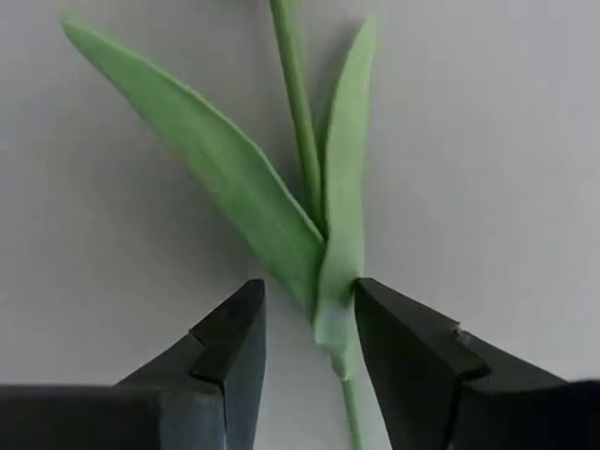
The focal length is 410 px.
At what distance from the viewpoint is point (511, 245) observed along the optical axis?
0.12 meters

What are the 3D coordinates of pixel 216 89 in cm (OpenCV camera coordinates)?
(-1.9, -3.0, 8.9)

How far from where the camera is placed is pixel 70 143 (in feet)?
0.28

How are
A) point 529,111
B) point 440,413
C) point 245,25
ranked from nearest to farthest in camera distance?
1. point 440,413
2. point 245,25
3. point 529,111

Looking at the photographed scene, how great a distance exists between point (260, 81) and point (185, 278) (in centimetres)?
5.2

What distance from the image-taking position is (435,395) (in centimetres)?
6.5

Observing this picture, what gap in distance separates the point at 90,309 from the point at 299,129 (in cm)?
7.0

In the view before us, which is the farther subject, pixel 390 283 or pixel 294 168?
pixel 390 283

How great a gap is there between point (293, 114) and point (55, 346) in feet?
0.28

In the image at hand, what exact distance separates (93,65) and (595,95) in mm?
126

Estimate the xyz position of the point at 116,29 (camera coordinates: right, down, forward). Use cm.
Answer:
(-3.8, -4.0, 8.0)

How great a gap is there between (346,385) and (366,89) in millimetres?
88

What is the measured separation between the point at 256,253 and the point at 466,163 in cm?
6.1

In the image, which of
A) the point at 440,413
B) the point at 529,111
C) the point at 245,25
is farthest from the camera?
the point at 529,111

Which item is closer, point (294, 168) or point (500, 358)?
point (500, 358)

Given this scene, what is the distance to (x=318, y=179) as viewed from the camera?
95 mm

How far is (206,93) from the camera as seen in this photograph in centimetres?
8.8

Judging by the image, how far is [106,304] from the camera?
0.10 meters

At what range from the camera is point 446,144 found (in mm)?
108

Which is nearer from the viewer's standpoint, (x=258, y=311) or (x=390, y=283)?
(x=258, y=311)

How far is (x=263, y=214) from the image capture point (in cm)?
9.4

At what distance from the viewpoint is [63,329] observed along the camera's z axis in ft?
0.33

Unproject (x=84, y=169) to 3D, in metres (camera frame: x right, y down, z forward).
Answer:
(-0.049, -0.013, 0.088)
